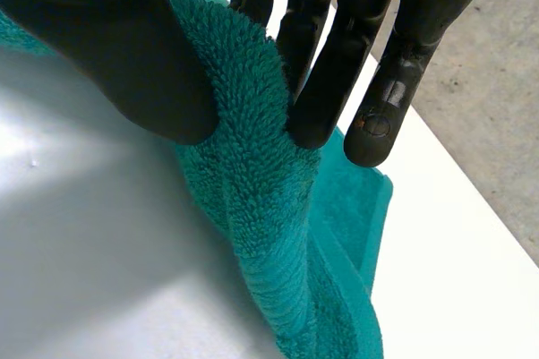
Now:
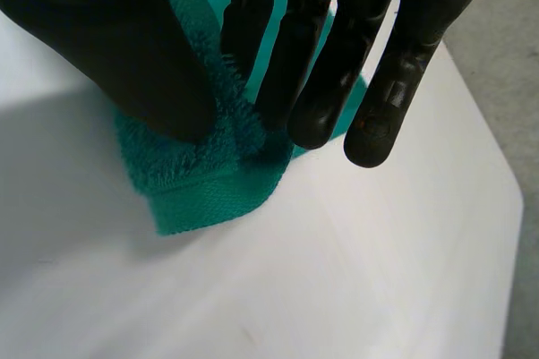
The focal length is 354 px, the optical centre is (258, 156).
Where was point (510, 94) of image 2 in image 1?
out of view
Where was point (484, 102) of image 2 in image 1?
[512, 222]
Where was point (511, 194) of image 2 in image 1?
out of view
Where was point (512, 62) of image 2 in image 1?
[534, 180]
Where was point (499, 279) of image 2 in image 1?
out of view
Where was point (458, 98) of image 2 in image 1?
[486, 223]
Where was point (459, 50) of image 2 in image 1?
[473, 169]
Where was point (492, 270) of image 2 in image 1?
out of view
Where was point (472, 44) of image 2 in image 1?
[486, 163]
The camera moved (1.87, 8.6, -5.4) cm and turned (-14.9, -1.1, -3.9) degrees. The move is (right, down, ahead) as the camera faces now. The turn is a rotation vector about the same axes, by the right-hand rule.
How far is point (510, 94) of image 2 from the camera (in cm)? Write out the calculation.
Same point in image 1: out of view, so can't triangulate
Depth by eye ≈ 61.9 cm
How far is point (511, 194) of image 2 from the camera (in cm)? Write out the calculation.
Same point in image 1: out of view, so can't triangulate
Depth by eye ≈ 60.9 cm
